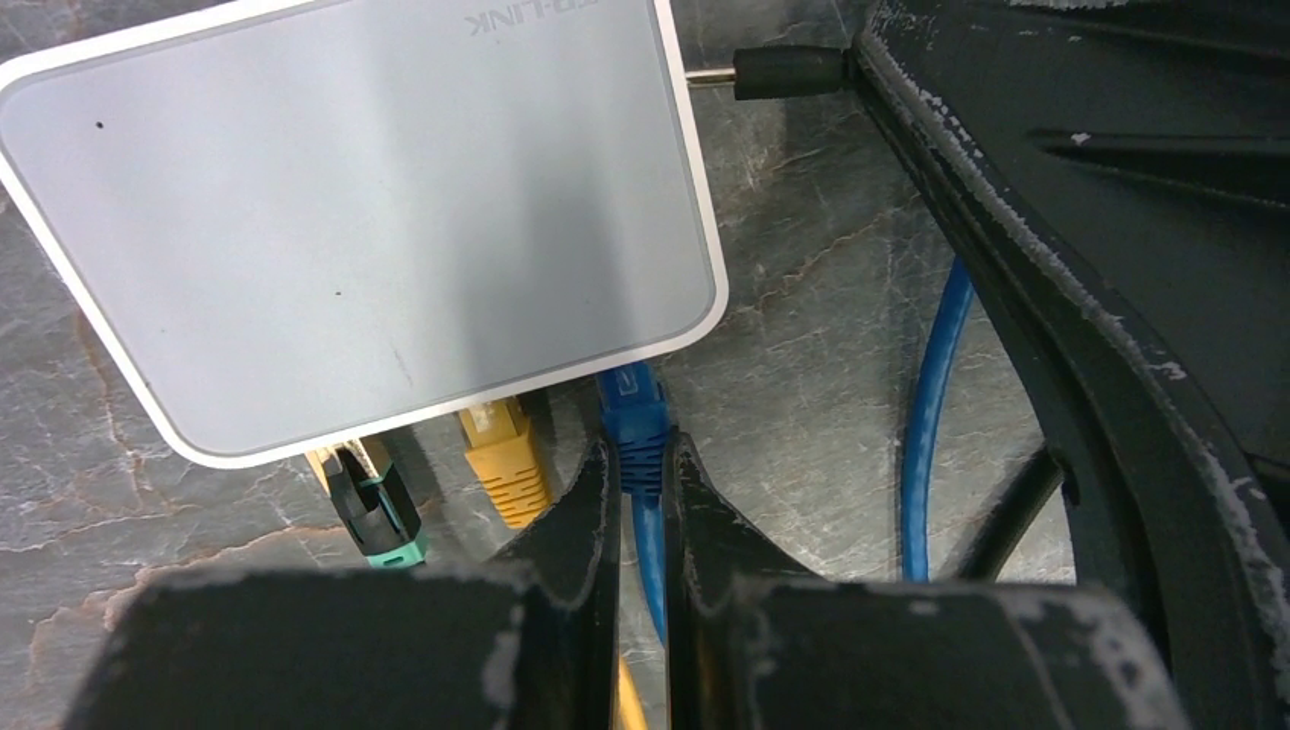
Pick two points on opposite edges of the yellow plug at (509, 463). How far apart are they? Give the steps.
Actual size ≈ 1.3 cm
Opposite edges: (476, 473), (537, 455)
Size in pixels = √((537 - 476)² + (473 - 455)²) = 64 px
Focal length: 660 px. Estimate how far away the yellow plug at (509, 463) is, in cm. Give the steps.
Distance from the camera = focal length × actual size / size in pixels = 660 × 1.3 / 64 = 13.4 cm
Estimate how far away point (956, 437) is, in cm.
16.3
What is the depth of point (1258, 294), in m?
0.08
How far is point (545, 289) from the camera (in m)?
0.12
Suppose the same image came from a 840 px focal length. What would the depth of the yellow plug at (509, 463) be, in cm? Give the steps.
Distance from the camera = focal length × actual size / size in pixels = 840 × 1.3 / 64 = 17.1 cm
